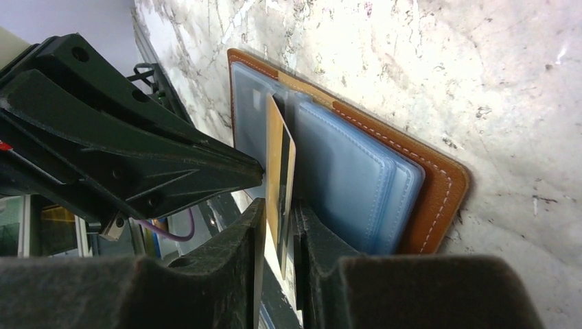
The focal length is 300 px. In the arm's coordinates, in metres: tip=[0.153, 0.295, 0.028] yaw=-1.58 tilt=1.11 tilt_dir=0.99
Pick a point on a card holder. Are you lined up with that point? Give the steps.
Card holder: pixel (443, 190)
Going straight down, the gripper lands at: (279, 203)
Gap right in the picture ~ 0.074 m
Gap up in the picture ~ 0.034 m
Picture right, in the arm's axes = (cos(yaw), sin(yaw)) = (cos(-1.58), sin(-1.58)) = (-0.009, -1.000)
Picture up, in the arm's axes = (-sin(yaw), cos(yaw)) = (1.000, -0.009)
Move = gap right * picture right + gap up * picture up = 0.074 * (-0.009, -1.000) + 0.034 * (1.000, -0.009) = (0.033, -0.074) m
Goal = tip + move = (0.153, 0.295) + (0.033, -0.074) = (0.186, 0.221) m
Distance to move = sqrt(0.033**2 + (-0.074)**2) = 0.081 m
Lined up (within 0.02 m)? 0.081 >= 0.02, so no
